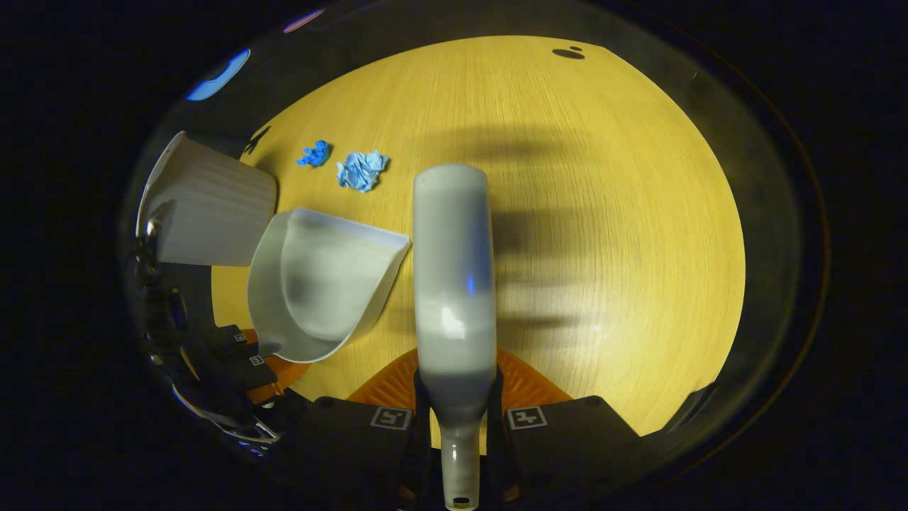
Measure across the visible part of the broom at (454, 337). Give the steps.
Physical size ≈ 3.5 cm
Endpoints: (416, 339), (496, 335)
Size in the image = sqrt((496 - 416)^2 + (339 - 335)^2) = 80 px
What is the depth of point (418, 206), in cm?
9.6
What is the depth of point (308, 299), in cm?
22.9
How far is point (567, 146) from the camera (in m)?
0.170
